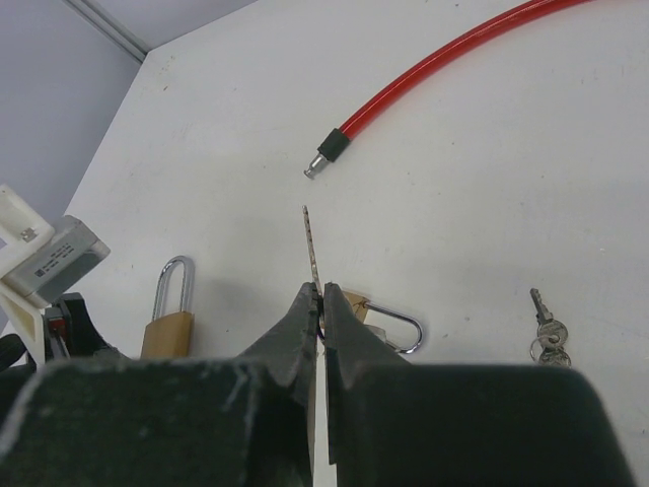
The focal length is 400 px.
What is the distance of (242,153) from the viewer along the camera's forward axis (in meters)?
0.439

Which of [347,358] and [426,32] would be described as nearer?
[347,358]

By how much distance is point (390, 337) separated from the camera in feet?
0.837

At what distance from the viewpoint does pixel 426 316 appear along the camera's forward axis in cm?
25.0

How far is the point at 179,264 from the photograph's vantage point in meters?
0.420

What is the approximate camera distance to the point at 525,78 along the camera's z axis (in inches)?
11.07

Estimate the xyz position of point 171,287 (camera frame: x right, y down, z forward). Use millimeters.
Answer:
(-161, 43, 410)

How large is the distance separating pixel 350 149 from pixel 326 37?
0.183m

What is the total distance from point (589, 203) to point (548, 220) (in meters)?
0.023

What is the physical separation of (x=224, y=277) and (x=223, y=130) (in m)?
0.208

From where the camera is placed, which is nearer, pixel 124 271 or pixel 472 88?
pixel 472 88

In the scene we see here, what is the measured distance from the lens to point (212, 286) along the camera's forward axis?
1.230 ft

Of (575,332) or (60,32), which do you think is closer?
(575,332)

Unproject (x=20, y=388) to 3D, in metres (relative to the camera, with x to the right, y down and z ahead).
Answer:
(-0.154, 0.071, 0.197)

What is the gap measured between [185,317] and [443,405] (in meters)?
0.360

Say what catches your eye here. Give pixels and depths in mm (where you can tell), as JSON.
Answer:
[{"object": "single key", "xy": [310, 249]}, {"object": "larger padlock", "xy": [167, 329], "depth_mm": 361}]

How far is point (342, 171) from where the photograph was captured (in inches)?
13.52

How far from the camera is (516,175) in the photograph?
255 mm
